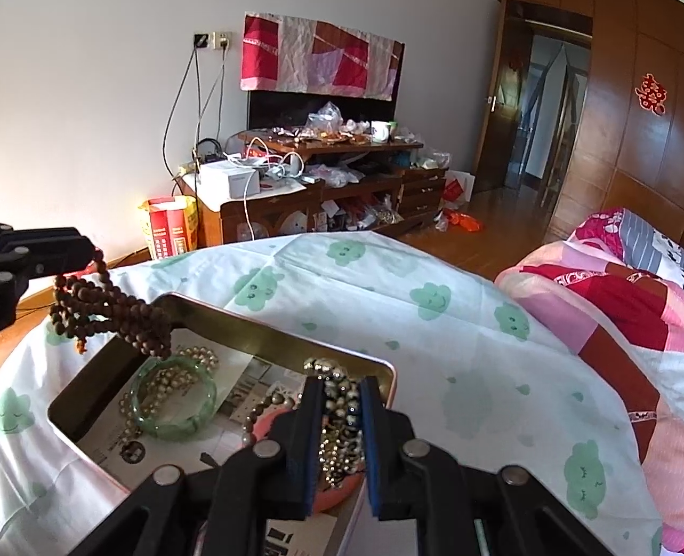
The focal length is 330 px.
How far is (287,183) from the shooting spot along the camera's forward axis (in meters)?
1.201

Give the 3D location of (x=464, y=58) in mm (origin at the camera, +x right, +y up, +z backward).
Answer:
(971, 1770, -2053)

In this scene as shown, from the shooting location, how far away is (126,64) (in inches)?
34.85

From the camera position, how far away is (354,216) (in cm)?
161.8

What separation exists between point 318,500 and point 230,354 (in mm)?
143

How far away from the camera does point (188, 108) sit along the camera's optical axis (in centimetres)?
117.0

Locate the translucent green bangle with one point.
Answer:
(174,404)

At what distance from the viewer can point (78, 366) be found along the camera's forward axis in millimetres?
207

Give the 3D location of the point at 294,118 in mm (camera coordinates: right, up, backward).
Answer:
(-219, 753, -1401)

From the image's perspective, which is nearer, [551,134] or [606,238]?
[606,238]

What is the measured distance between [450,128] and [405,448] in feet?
9.045

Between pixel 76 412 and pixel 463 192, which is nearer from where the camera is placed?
pixel 76 412

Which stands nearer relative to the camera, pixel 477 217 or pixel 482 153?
pixel 477 217

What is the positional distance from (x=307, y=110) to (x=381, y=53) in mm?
565

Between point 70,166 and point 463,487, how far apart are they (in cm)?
153.4

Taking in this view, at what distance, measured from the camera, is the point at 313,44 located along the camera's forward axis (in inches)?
47.32

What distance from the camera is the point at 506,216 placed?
2.690 metres

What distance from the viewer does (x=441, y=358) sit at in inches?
10.99
